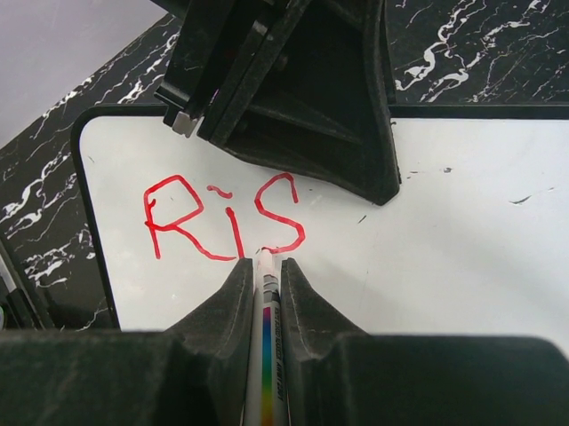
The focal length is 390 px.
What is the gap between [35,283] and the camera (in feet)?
1.450

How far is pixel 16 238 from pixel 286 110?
0.493m

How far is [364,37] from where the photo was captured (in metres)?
0.108

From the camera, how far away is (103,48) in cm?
61.7

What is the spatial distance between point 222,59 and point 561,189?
13.7cm

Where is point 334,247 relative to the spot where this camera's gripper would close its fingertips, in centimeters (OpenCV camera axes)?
(3.7, -0.3, 3.8)

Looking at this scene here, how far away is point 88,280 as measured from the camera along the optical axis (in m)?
0.428

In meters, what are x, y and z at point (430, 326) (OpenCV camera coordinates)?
(0.067, 0.052, 0.177)

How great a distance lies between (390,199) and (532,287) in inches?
2.72

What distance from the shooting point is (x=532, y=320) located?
163mm

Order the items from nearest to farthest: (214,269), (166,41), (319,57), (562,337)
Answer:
(319,57) → (562,337) → (214,269) → (166,41)

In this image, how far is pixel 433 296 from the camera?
17.6cm

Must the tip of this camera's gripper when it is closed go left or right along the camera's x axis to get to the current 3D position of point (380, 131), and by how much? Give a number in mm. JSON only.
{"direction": "right", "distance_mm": 47}

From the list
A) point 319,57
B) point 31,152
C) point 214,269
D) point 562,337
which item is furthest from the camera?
point 31,152

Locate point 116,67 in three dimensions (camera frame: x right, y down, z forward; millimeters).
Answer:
(-259, -223, 583)

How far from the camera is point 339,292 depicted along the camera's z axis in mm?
189

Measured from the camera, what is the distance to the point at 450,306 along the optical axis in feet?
0.570

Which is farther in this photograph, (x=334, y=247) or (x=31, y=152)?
(x=31, y=152)

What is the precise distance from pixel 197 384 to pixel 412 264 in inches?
6.08

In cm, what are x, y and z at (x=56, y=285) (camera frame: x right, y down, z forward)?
(-26.4, 8.4, 43.5)

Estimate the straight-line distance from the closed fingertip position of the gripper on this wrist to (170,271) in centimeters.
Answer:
8.7

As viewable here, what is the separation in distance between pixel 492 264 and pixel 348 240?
0.203 ft

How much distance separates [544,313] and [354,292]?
0.079 m

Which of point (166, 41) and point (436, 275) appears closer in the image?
point (436, 275)

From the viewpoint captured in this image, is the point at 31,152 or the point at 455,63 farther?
the point at 31,152

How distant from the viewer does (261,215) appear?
7.66 inches

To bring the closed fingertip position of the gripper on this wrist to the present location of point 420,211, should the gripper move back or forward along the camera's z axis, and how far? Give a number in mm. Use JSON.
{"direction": "forward", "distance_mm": 22}
